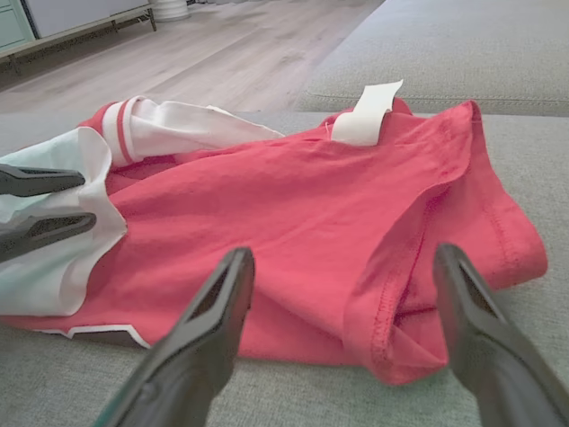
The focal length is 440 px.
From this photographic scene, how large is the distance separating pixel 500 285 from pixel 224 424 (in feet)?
0.40

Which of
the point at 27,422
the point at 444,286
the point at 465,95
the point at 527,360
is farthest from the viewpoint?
the point at 465,95

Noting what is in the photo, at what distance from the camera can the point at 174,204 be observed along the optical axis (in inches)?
9.91

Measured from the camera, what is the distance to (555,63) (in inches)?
21.06

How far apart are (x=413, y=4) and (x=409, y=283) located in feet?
3.01

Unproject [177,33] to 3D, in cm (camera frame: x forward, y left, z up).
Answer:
(284.2, 65.0, 110.8)

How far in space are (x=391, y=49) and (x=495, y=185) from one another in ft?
1.71

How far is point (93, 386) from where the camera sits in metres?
0.19

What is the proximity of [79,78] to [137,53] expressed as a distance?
1.398 feet

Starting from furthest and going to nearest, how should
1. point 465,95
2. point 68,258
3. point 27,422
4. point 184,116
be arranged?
point 465,95
point 184,116
point 68,258
point 27,422

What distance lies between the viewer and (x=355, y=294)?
6.47 inches

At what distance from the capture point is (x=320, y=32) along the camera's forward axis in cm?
248.6

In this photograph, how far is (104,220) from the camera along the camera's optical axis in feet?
0.78

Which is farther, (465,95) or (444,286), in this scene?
(465,95)

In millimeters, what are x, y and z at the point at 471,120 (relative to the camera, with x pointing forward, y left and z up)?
(208, -91, 46)

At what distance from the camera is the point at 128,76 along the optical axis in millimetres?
2111

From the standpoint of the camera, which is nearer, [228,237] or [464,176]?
[464,176]

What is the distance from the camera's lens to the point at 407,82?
0.57 meters

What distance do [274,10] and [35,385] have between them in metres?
3.43

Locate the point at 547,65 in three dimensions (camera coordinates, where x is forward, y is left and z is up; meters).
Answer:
(0.535, -0.338, 0.192)

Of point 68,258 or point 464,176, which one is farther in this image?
point 68,258

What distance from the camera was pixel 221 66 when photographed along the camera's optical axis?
2.10 meters

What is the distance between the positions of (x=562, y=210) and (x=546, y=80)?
364 millimetres
